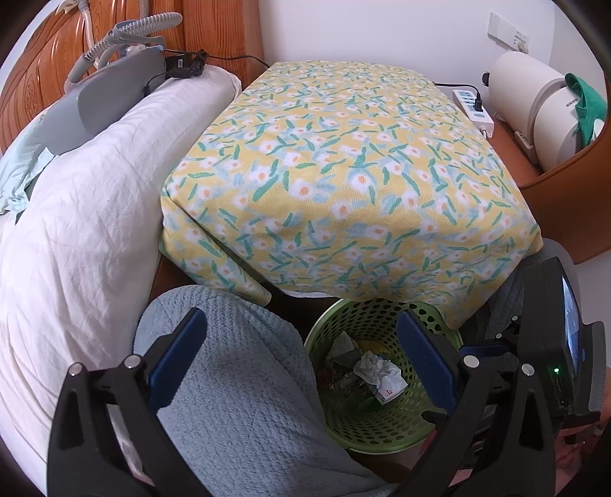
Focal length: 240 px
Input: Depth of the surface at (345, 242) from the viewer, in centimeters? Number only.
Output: 21.9
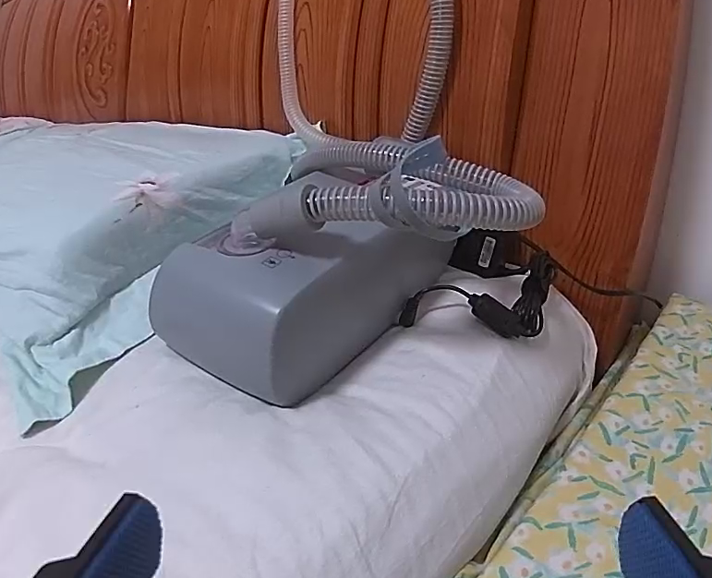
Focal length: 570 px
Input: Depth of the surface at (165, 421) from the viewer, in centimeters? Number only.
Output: 35.7
